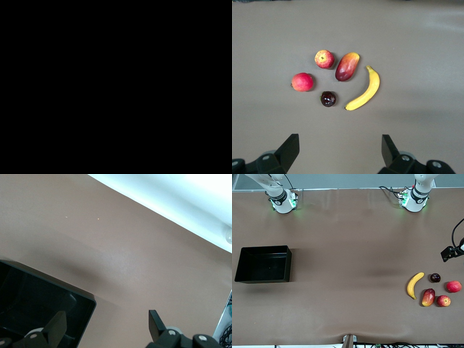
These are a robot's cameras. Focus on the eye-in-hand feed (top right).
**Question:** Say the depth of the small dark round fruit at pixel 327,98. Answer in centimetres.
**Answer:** 52.9 cm

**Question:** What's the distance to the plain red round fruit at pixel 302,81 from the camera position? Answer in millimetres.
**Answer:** 523 mm

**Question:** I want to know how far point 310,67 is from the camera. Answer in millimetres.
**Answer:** 581 mm

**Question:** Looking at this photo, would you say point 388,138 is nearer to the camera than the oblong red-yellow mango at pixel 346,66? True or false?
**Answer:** True

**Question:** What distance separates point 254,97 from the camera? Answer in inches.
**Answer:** 24.4 in

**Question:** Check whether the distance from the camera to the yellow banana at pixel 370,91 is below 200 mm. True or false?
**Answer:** False

